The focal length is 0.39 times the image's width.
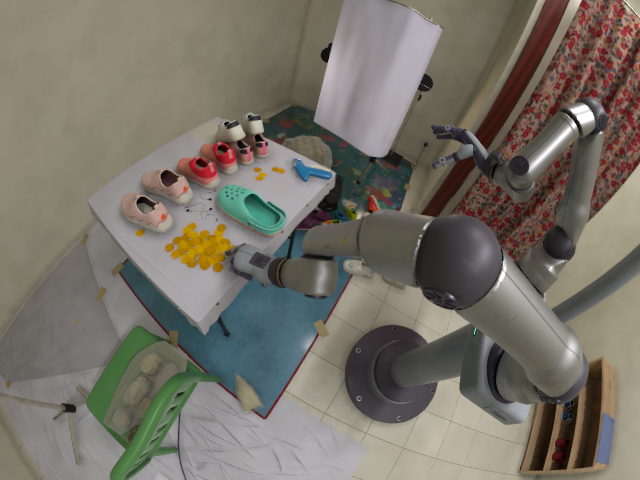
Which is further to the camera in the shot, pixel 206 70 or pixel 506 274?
pixel 206 70

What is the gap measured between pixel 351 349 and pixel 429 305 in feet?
1.983

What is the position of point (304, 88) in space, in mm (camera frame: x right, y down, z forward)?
(-176, -1720, 2450)

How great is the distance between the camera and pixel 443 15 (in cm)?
127.6

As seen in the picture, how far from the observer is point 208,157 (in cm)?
80.2

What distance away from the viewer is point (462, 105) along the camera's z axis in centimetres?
176.3

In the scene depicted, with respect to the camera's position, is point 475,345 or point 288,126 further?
point 288,126

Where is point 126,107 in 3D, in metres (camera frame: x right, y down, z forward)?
(-1.194, -0.817, 1.043)

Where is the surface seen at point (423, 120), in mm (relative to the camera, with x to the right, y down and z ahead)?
(1005, -1161, 2072)

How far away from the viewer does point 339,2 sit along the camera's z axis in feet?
5.175

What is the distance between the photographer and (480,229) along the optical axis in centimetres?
19.2

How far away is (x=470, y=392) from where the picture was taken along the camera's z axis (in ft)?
1.332

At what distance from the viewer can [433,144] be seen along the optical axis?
2180 millimetres

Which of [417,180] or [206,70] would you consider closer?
[206,70]

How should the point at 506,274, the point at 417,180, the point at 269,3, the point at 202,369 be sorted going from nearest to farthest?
the point at 506,274 < the point at 202,369 < the point at 269,3 < the point at 417,180

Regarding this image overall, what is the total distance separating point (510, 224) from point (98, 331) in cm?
234.3

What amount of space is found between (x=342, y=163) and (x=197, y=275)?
5.754ft

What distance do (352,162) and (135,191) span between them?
1789 millimetres

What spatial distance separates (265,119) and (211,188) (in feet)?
6.201

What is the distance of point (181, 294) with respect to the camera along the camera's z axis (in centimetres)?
53.9

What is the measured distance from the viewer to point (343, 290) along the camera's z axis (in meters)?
1.368

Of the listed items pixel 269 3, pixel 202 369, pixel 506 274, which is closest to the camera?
pixel 506 274

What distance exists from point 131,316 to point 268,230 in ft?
3.328
